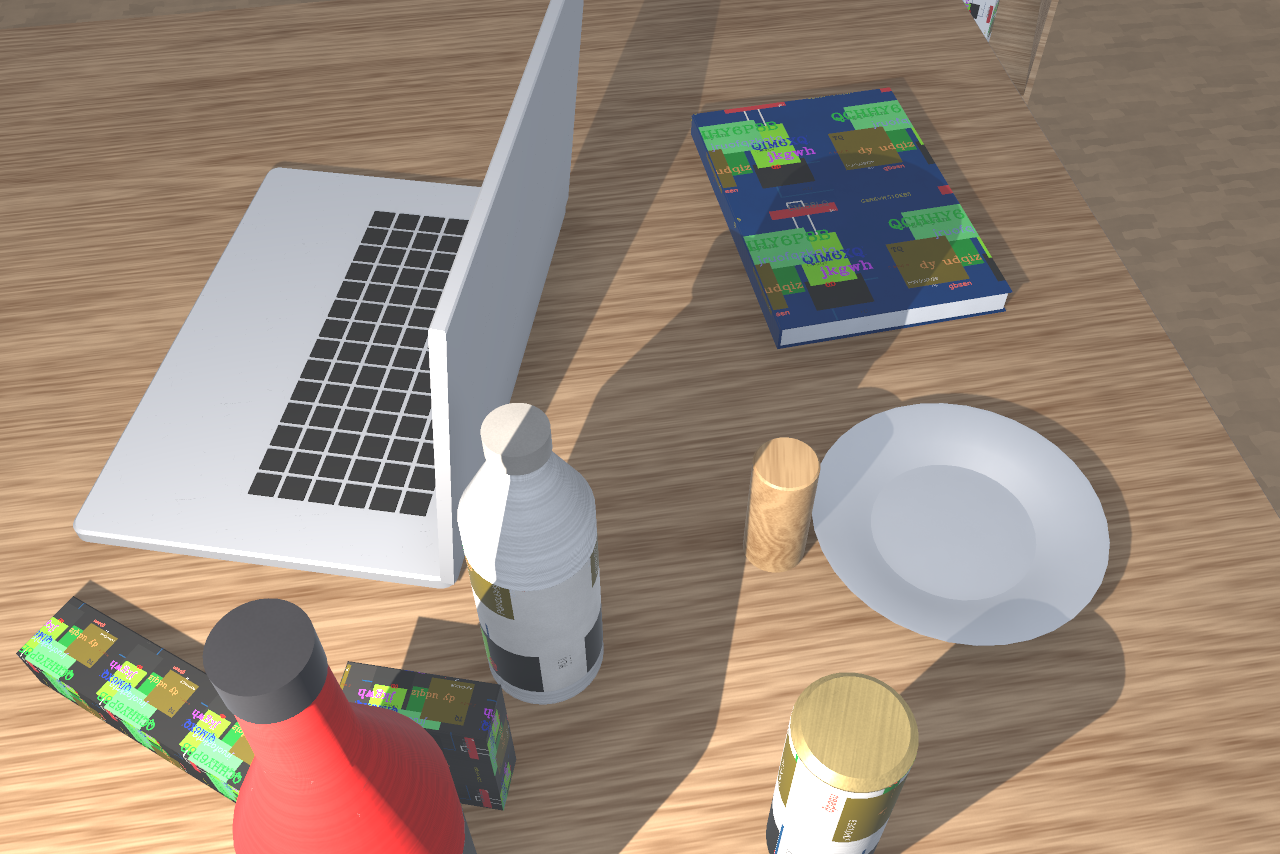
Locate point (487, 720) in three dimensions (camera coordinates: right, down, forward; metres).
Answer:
(-0.070, 0.134, 0.533)

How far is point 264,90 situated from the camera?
988 mm

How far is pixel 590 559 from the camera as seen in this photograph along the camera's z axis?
21.83 inches

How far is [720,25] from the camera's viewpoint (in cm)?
104.9

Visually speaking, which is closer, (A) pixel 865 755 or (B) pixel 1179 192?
(A) pixel 865 755

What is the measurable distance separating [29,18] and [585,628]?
7.779 feet

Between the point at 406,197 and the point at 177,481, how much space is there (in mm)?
287

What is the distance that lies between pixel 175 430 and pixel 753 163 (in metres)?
0.460

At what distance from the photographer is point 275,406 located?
2.462 ft

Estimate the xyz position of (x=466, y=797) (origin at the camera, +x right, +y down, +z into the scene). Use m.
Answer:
(-0.088, 0.187, 0.588)

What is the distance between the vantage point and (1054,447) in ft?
2.355

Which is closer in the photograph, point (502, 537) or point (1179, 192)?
point (502, 537)

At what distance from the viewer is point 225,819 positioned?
59.2 centimetres

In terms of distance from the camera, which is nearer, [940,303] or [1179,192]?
[940,303]

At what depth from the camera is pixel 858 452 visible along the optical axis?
2.368 feet

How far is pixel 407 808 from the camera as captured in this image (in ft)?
1.260

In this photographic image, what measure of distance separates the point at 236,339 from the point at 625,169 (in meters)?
0.327
